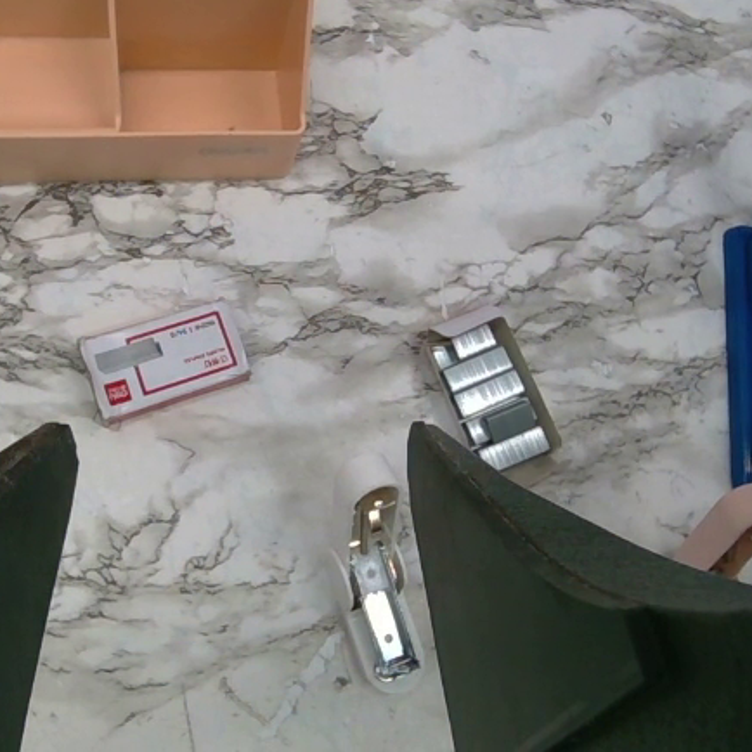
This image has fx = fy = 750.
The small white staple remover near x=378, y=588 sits 311 mm from the camera.
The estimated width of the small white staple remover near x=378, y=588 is 27 mm.
